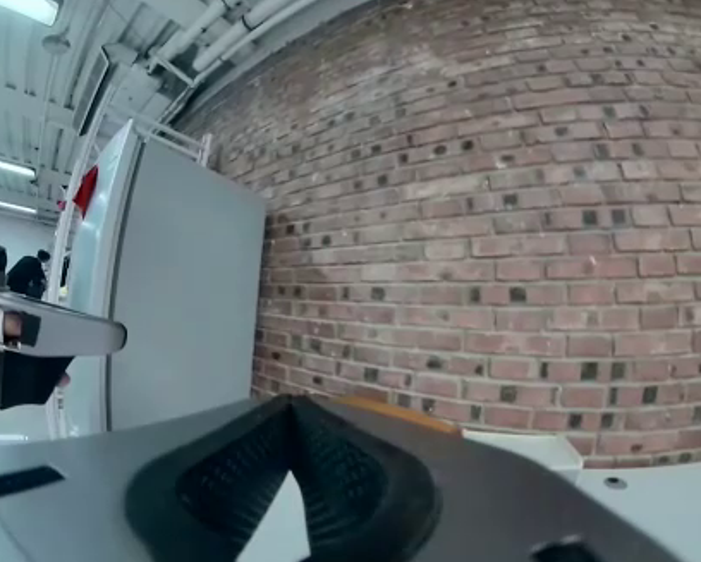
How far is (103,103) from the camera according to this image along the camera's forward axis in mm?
663

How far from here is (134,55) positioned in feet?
3.497

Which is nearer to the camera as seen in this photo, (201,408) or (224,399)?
(201,408)

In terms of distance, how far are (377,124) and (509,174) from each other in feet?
1.496

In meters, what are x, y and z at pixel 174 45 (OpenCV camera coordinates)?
(-0.962, -1.399, 0.957)

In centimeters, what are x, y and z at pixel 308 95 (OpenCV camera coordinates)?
(-15.7, -82.0, 98.3)

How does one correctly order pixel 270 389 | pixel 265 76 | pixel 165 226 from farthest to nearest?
pixel 265 76 → pixel 270 389 → pixel 165 226

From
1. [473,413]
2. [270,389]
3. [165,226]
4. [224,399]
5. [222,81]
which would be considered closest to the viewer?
[165,226]

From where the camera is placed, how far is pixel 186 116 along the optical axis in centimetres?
160.3

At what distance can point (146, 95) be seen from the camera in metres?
1.286

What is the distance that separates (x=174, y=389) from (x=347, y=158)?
90.9 cm

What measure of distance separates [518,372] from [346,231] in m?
0.615

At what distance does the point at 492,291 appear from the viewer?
0.630 m

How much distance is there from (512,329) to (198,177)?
0.926 metres

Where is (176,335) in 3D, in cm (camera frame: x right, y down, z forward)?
(-45.9, 15.4, 58.8)

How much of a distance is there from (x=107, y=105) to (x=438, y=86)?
1.347 m

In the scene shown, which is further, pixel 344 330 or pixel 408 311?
pixel 344 330

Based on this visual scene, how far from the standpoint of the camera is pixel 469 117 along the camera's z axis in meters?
0.683

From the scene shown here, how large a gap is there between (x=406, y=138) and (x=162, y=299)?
858 mm

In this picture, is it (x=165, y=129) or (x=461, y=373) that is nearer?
(x=461, y=373)

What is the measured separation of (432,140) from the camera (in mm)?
731

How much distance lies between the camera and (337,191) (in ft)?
2.825

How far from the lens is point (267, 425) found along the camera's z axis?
0.087 metres
